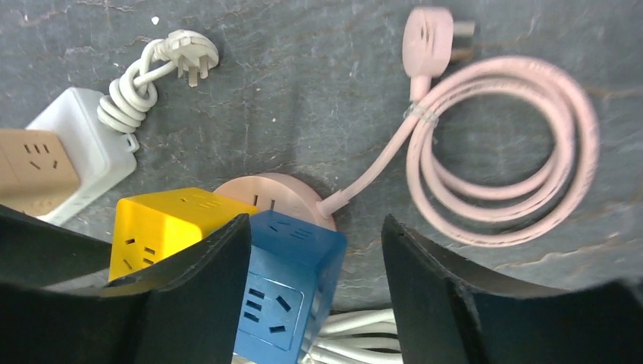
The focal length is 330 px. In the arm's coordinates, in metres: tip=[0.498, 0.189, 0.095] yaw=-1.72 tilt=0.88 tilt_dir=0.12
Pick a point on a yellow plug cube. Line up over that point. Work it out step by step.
Yellow plug cube: pixel (166, 220)
Spot straight below the gripper: (349, 203)
Gap right in the image ≈ -0.079 m
Gap up in the image ≈ -0.003 m
Image right, in the arm's axes = (cos(yaw), sin(yaw)) = (cos(-1.72), sin(-1.72)) = (-0.149, -0.989)
Image up, in the arm's axes = (-sin(yaw), cos(yaw)) = (0.989, -0.149)
Move = gap right · image right + gap up · image up = -0.079 · (-0.149, -0.989) + (-0.003) · (0.989, -0.149) = (0.009, 0.079) m
New position = tip + move = (0.498, 0.189) + (0.009, 0.079) = (0.507, 0.268) m
Distance to move = √(0.009² + 0.079²) = 0.080 m
Lined up to begin with (within 0.02 m)? 0.080 ≥ 0.02, so no
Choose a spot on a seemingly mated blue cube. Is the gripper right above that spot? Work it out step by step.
Seemingly mated blue cube: pixel (298, 248)
Spot straight below the gripper: (349, 203)
Gap right in the image ≈ -0.011 m
Gap up in the image ≈ -0.015 m
Image right, in the arm's axes = (cos(yaw), sin(yaw)) = (cos(-1.72), sin(-1.72)) = (-0.149, -0.989)
Image up, in the arm's axes = (-sin(yaw), cos(yaw)) = (0.989, -0.149)
Move = gap right · image right + gap up · image up = -0.011 · (-0.149, -0.989) + (-0.015) · (0.989, -0.149) = (-0.013, 0.013) m
New position = tip + move = (0.498, 0.189) + (-0.013, 0.013) = (0.485, 0.202) m
Distance to move = √((-0.013)² + 0.013²) = 0.018 m
Lined up (within 0.02 m)? 0.018 < 0.02, so yes
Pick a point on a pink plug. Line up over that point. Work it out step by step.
Pink plug: pixel (431, 29)
Spot straight below the gripper: (349, 203)
Gap right in the image ≈ 0.049 m
Gap up in the image ≈ 0.096 m
Image right, in the arm's axes = (cos(yaw), sin(yaw)) = (cos(-1.72), sin(-1.72)) = (-0.149, -0.989)
Image up, in the arm's axes = (-sin(yaw), cos(yaw)) = (0.989, -0.149)
Move = gap right · image right + gap up · image up = 0.049 · (-0.149, -0.989) + 0.096 · (0.989, -0.149) = (0.088, -0.063) m
New position = tip + move = (0.498, 0.189) + (0.088, -0.063) = (0.586, 0.126) m
Distance to move = √(0.088² + (-0.063)²) = 0.108 m
Lined up to begin with (within 0.02 m)? 0.108 ≥ 0.02, so no
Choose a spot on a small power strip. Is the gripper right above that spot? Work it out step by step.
Small power strip: pixel (99, 148)
Spot straight below the gripper: (349, 203)
Gap right in the image ≈ -0.198 m
Gap up in the image ≈ 0.039 m
Image right, in the arm's axes = (cos(yaw), sin(yaw)) = (cos(-1.72), sin(-1.72)) = (-0.149, -0.989)
Image up, in the arm's axes = (-sin(yaw), cos(yaw)) = (0.989, -0.149)
Move = gap right · image right + gap up · image up = -0.198 · (-0.149, -0.989) + 0.039 · (0.989, -0.149) = (0.068, 0.190) m
New position = tip + move = (0.498, 0.189) + (0.068, 0.190) = (0.566, 0.379) m
Distance to move = √(0.068² + 0.190²) = 0.202 m
Lined up (within 0.02 m)? 0.202 ≥ 0.02, so no
